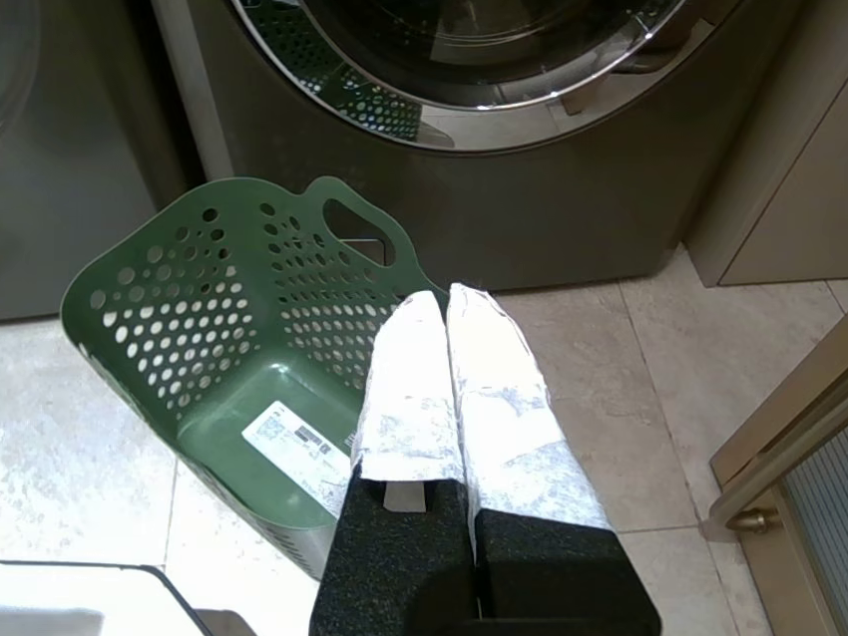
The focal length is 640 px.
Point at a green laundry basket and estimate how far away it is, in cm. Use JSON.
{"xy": [221, 316], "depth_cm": 81.0}
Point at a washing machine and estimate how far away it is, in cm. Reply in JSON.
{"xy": [519, 102], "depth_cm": 67.8}
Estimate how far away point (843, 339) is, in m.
0.572
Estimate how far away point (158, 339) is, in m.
0.747
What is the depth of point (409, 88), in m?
0.665
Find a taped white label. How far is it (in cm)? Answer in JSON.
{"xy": [288, 441], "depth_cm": 84.0}
